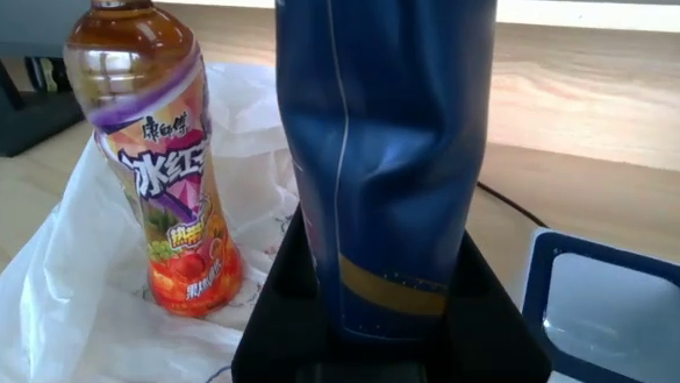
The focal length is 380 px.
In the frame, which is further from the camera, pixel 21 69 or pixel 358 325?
pixel 21 69

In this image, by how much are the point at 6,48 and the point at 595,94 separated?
715 millimetres

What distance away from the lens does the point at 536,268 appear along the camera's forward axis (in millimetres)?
220

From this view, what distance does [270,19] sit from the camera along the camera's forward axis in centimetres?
50.6

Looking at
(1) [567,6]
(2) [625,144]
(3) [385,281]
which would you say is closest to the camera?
(3) [385,281]

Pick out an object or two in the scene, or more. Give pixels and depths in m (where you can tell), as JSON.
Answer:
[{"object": "pouch", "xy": [391, 162]}, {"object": "barcode scanner", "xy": [622, 302], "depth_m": 0.203}, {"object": "bottle", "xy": [162, 162], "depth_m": 0.194}]

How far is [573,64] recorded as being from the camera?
0.414m

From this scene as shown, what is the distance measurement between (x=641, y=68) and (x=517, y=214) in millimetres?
206

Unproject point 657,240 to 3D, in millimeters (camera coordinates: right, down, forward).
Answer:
(290, 45, 343)

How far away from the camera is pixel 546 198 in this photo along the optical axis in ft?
1.299

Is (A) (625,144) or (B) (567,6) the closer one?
(B) (567,6)

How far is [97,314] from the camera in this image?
22.9cm

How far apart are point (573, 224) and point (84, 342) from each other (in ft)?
1.320

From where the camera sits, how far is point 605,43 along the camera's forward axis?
0.394 meters

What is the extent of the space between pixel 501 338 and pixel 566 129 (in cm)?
46.2

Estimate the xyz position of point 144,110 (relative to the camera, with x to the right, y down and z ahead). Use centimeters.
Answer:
(-9.2, -3.8, 17.7)

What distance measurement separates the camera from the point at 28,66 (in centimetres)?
59.1

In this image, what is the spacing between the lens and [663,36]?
0.373m
